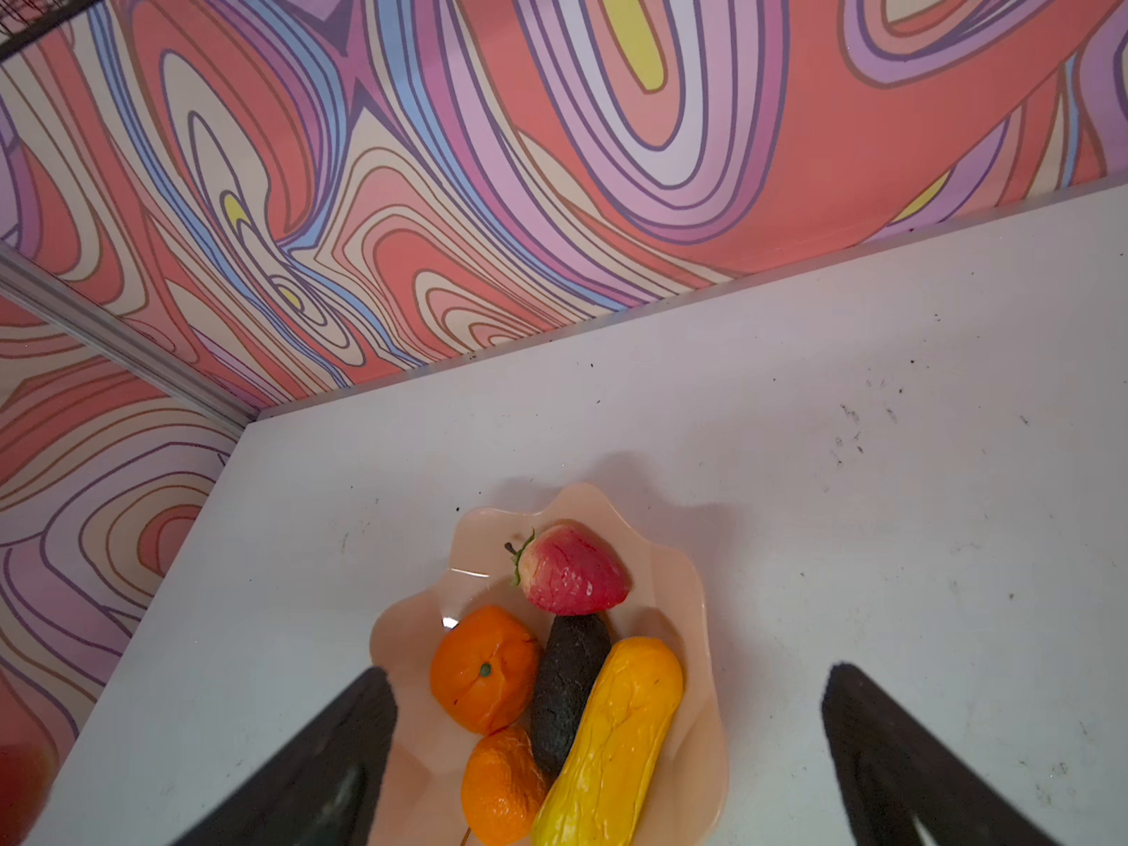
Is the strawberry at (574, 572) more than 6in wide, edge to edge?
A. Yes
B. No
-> B
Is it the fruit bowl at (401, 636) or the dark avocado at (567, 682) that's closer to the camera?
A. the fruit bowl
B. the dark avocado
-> B
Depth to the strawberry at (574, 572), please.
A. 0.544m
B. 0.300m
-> B
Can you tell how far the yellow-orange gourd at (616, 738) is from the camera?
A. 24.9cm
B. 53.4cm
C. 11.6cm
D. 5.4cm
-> A
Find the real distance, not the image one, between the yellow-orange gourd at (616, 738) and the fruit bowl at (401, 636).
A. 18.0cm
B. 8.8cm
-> A
